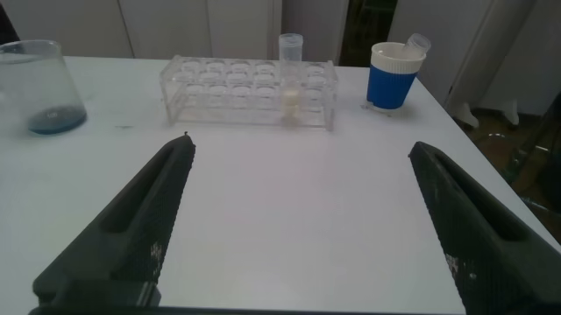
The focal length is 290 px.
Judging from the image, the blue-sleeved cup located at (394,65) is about 10.3 cm long.
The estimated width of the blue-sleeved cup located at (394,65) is 6.3 cm.
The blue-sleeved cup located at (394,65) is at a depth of 40.1 cm.
